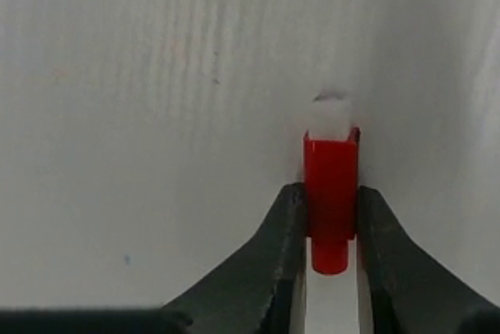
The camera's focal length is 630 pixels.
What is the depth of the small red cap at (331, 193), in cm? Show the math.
Physical span: about 3.0 cm
Edge pixels: (331, 141), (331, 273)
Apparent span = 273 - 141 = 132 px
Depth = focal length * physical span / apparent span = 630 * 3.0 / 132 = 14.3 cm
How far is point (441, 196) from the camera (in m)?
0.15
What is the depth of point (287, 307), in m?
0.08
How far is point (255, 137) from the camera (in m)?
0.15
